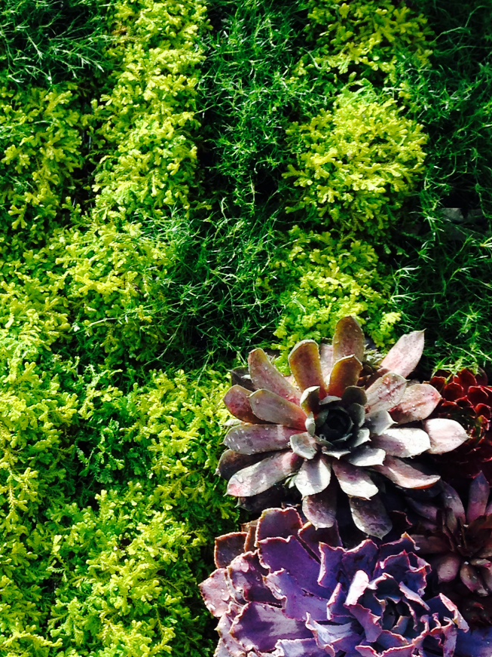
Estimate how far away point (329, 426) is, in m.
0.95
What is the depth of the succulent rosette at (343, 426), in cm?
99.1
